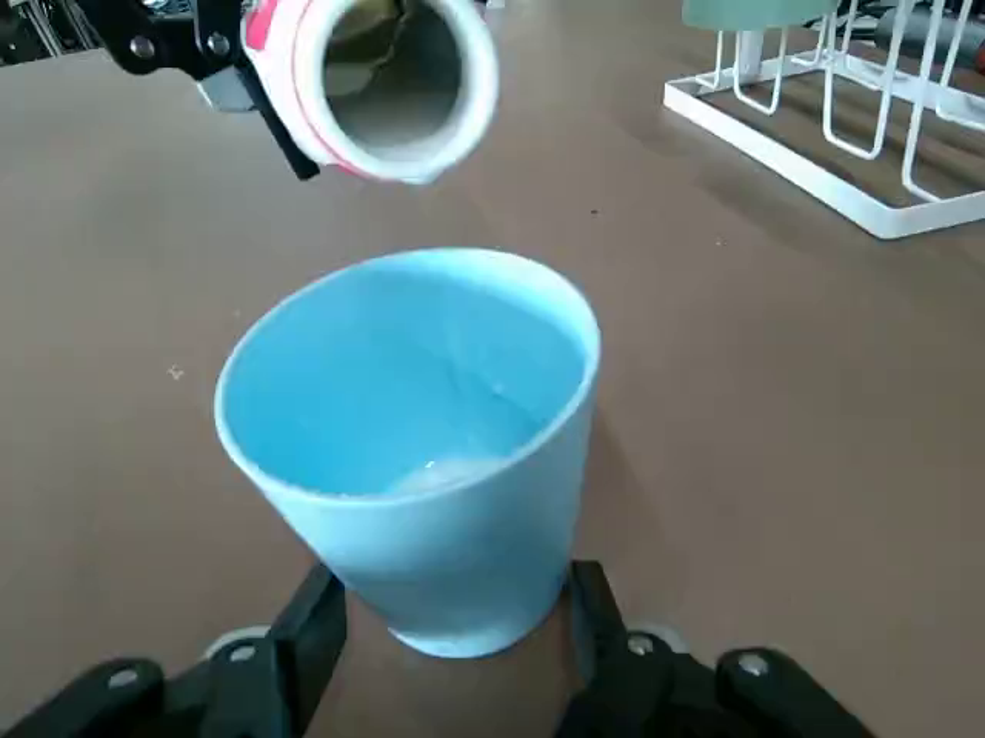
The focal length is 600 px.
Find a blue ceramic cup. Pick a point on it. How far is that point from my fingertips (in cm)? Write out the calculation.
Where the fingertips would meet: at (461, 580), depth ≈ 15.6 cm
Blue ceramic cup: at (405, 406), depth ≈ 16.6 cm
Forward = object depth - fingertip depth = 16.6 - 15.6 = 1.0 cm
Right of the fingertips ≈ -1.6 cm
Down from the fingertips ≈ -4.5 cm
Straight-line distance = √(forward² + right² + down²) = √(1.0² + (-1.6)² + (-4.5)²) = 4.9 cm
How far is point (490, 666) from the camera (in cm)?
15.1
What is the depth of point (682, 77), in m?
0.474
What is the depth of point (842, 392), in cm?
20.5
